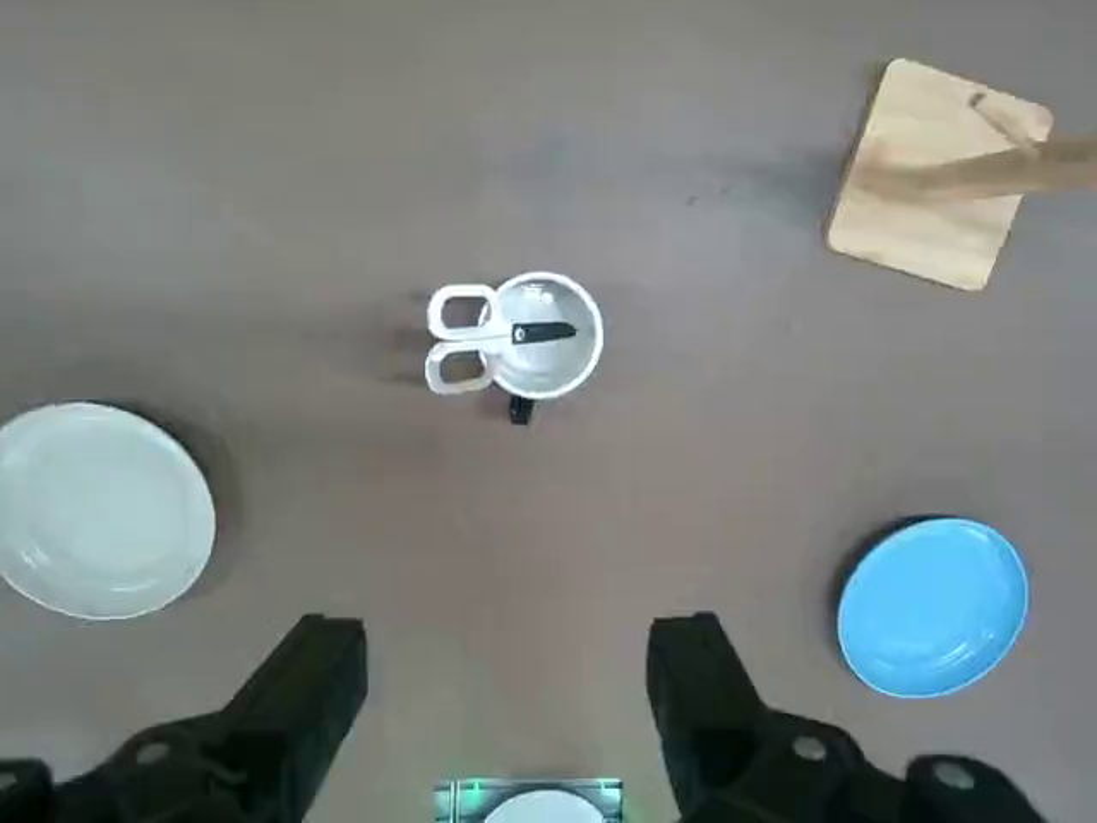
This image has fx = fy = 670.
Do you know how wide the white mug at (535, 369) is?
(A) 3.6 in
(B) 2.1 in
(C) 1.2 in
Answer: A
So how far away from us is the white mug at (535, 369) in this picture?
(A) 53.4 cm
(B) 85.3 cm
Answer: A
